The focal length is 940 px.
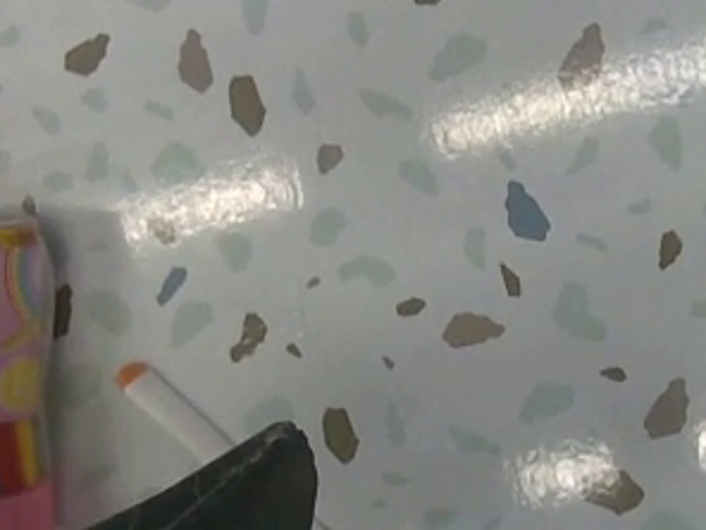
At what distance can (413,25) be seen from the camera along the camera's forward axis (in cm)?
31.8

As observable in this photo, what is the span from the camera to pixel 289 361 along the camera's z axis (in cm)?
34.3

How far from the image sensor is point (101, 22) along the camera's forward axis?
1.153 feet

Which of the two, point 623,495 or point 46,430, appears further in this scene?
point 46,430

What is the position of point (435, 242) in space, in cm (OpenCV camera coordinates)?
(2.9, -0.8, 32.3)

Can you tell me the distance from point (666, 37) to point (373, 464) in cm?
17.7

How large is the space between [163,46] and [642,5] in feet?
0.54

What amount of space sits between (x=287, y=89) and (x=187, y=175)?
48 millimetres

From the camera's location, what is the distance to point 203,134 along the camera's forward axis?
0.34 meters

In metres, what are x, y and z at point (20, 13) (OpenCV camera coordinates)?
(-0.114, -0.088, 0.360)

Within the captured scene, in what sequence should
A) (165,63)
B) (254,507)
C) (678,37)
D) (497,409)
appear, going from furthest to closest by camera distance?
(165,63) → (497,409) → (678,37) → (254,507)

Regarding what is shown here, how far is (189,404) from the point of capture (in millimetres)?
356

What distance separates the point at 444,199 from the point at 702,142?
0.287 ft

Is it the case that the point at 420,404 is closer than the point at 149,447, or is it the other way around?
the point at 420,404

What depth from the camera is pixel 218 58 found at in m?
0.34

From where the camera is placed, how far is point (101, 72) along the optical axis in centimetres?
35.4

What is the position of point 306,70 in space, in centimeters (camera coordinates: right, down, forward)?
(-1.4, -6.6, 33.1)

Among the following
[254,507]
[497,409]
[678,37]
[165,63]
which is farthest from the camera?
[165,63]

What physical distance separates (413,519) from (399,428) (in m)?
0.03

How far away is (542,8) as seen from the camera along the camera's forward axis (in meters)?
0.30

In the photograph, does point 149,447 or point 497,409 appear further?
point 149,447

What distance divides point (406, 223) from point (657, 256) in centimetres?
8.6

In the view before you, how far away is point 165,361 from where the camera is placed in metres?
0.36
